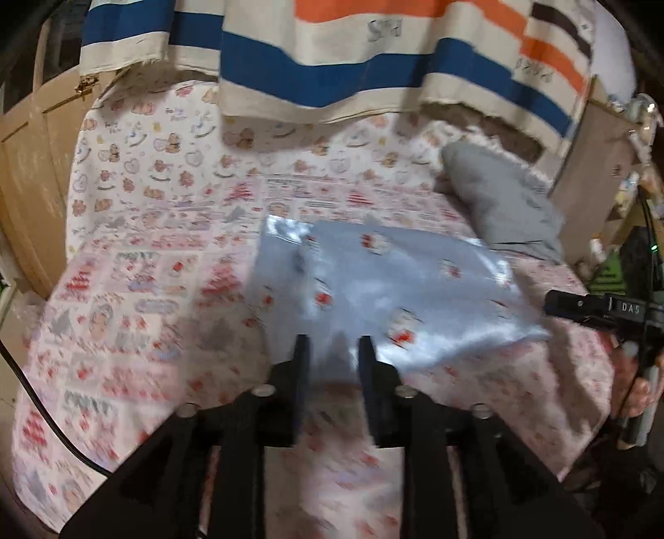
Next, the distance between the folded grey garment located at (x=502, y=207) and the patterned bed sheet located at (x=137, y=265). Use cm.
50.8 centimeters
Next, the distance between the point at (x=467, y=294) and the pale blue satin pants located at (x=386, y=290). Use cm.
8.4 centimeters
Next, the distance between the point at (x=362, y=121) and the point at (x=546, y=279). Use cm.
41.9 centimeters
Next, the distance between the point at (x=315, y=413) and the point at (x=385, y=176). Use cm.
43.4 centimeters
